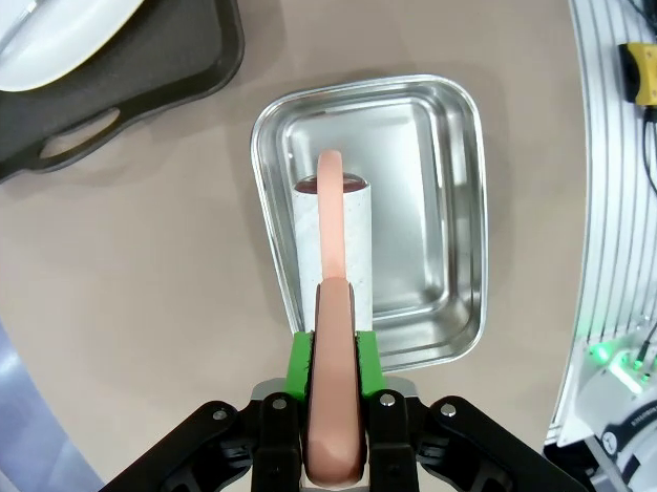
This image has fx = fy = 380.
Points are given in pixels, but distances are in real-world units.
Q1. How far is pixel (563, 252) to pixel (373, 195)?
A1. 0.172 metres

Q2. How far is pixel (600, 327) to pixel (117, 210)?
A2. 0.649 metres

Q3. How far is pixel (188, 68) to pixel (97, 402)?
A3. 0.351 metres

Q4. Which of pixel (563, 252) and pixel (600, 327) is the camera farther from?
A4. Pixel (600, 327)

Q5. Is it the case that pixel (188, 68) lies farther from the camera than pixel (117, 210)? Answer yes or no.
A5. No

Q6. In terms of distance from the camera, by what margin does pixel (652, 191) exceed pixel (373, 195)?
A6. 0.143 metres

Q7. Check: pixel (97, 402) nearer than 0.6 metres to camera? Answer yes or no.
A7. Yes

